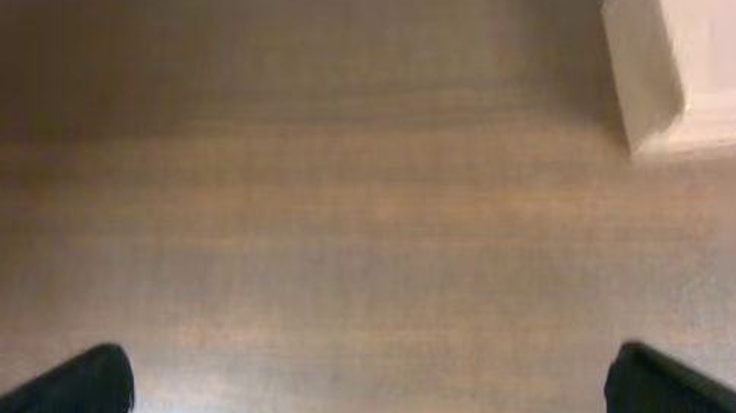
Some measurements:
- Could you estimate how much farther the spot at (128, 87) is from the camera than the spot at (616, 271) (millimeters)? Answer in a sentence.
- Depth difference is 123 millimetres.
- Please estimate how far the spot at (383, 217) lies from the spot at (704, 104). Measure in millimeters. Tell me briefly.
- Just about 231 millimetres.
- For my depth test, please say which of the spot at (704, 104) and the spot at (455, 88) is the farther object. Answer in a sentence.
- My answer is the spot at (455, 88).
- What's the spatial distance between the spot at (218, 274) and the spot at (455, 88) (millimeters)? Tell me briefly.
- Approximately 255 millimetres.
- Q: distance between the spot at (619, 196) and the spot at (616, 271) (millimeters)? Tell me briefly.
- Estimated: 57 millimetres.
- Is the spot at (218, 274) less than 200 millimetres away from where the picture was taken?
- No.
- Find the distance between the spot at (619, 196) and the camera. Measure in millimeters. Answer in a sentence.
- That's 371 millimetres.
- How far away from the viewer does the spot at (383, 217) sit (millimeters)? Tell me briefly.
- 403 millimetres or so.
